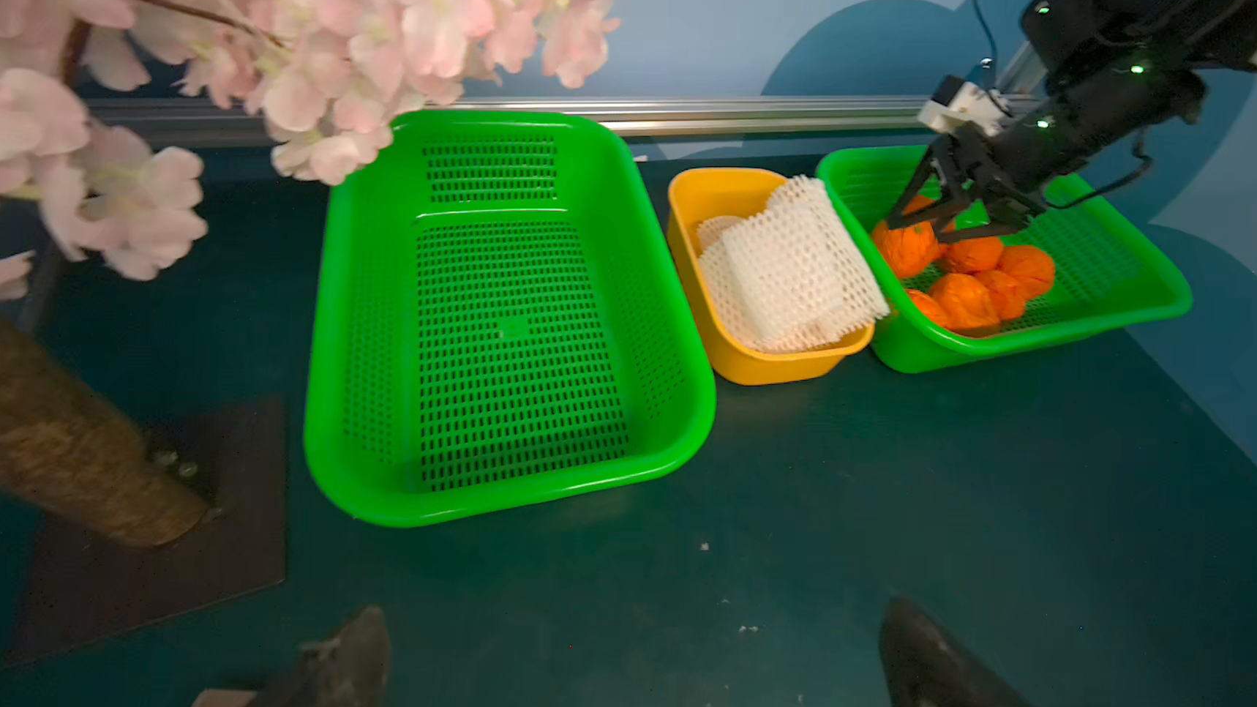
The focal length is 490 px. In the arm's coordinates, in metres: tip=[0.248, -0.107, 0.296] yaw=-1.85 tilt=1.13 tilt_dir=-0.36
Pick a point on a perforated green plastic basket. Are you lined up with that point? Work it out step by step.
Perforated green plastic basket: pixel (513, 372)
Spot straight below the gripper: (561, 681)
Gap right in the image ≈ -0.061 m
Gap up in the image ≈ 0.207 m
Image right, in the arm's axes = (cos(yaw), sin(yaw)) = (cos(-1.85), sin(-1.85)) = (-0.276, -0.961)
Image up, in the arm's axes = (-sin(yaw), cos(yaw)) = (0.961, -0.276)
Move = gap right × image right + gap up × image up = -0.061 × (-0.276, -0.961) + 0.207 × (0.961, -0.276) = (0.216, 0.001) m
Goal = tip + move = (0.248, -0.107) + (0.216, 0.001) = (0.464, -0.106) m
Length of the move = √(0.216² + 0.001²) = 0.216 m
Lined up (within 0.02 m)? 0.216 ≥ 0.02, so no
